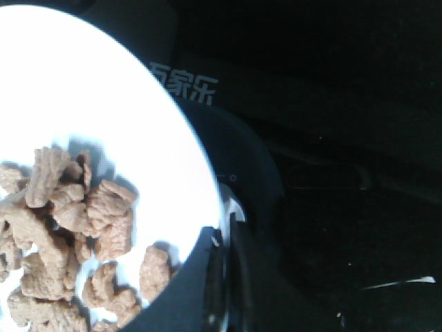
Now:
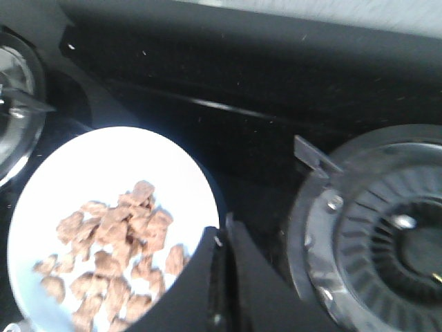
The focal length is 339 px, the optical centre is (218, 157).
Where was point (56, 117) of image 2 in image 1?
out of view
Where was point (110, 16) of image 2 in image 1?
out of view
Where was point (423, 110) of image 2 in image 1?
out of view
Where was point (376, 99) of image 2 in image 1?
out of view
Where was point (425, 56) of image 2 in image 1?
out of view
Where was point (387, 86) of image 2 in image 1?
out of view
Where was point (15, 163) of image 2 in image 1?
out of view
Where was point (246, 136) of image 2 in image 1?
out of view
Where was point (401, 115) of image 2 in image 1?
out of view
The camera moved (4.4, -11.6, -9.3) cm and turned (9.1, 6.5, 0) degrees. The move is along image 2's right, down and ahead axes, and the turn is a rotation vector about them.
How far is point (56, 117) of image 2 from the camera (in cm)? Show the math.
Same point in image 1: out of view, so can't triangulate
Depth: about 34.1 cm
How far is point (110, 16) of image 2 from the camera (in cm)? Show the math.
Same point in image 1: out of view, so can't triangulate
Depth: about 35.8 cm
